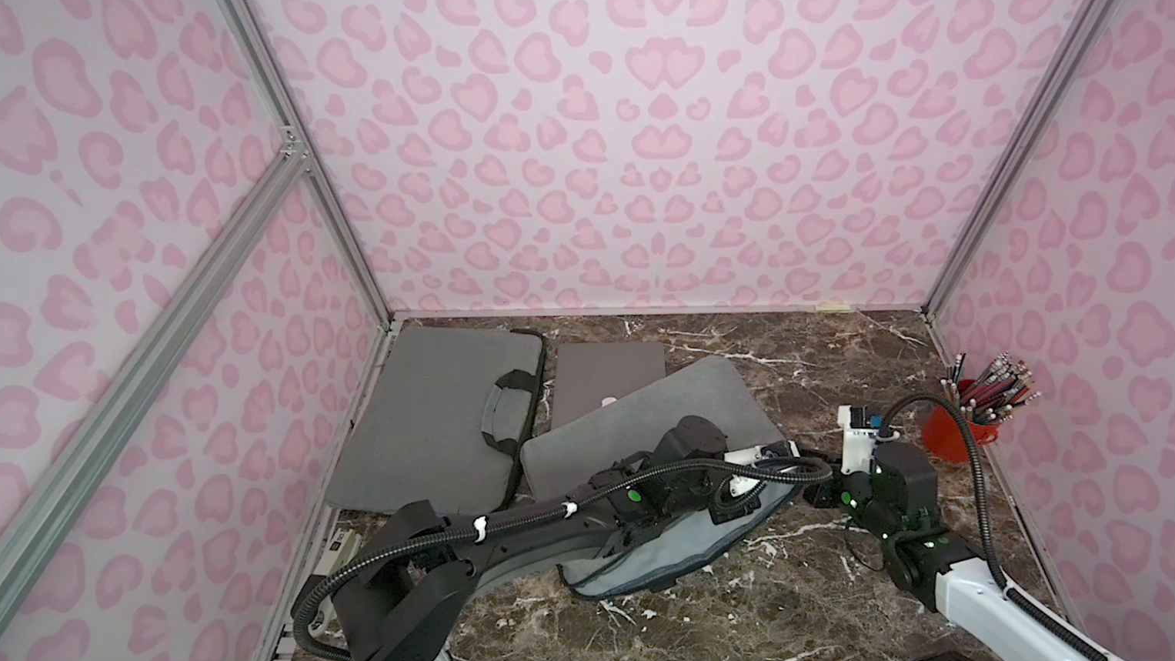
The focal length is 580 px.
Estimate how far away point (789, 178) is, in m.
1.042
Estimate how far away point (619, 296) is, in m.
1.248
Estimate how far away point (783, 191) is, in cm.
106.1
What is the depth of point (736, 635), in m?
0.825
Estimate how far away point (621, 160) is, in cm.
101.8
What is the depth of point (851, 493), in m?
0.740
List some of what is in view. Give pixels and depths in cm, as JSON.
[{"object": "pens bundle in cup", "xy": [986, 395], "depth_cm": 92.2}]
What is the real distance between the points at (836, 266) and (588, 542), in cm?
87.2
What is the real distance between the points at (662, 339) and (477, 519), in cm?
75.9
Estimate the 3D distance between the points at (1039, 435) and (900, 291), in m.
0.405
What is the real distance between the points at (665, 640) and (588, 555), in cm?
34.0
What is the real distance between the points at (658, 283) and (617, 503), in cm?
70.8
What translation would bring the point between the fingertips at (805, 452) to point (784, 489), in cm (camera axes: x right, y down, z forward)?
-3.8, 5.0, -2.4
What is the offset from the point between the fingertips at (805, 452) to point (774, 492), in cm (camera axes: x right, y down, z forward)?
-5.1, 5.6, -2.0
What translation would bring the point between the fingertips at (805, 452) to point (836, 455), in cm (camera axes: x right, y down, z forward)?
1.8, -0.8, -7.8
